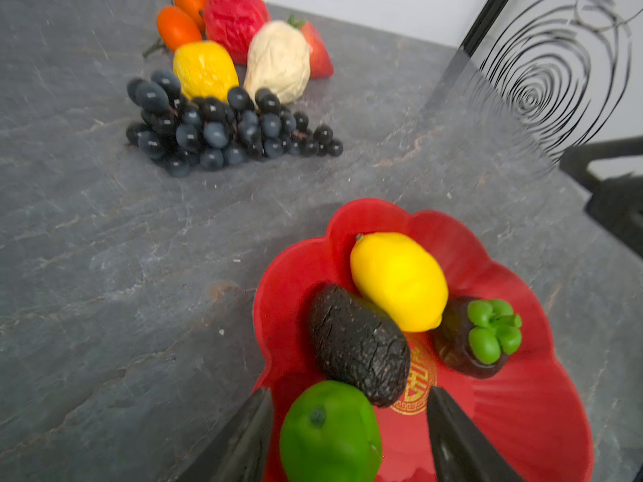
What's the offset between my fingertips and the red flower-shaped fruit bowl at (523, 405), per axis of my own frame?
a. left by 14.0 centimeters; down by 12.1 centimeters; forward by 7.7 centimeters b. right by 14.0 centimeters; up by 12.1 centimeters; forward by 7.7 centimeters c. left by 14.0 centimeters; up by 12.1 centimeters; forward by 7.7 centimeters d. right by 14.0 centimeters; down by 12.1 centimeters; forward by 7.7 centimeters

d. right by 14.0 centimeters; down by 12.1 centimeters; forward by 7.7 centimeters

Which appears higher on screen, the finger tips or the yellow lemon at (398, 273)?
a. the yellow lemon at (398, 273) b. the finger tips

a. the yellow lemon at (398, 273)

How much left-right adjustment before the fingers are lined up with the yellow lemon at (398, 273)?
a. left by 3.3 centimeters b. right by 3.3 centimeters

b. right by 3.3 centimeters

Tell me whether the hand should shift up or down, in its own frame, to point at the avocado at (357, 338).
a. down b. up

a. down

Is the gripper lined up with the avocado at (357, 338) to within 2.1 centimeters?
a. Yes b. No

b. No

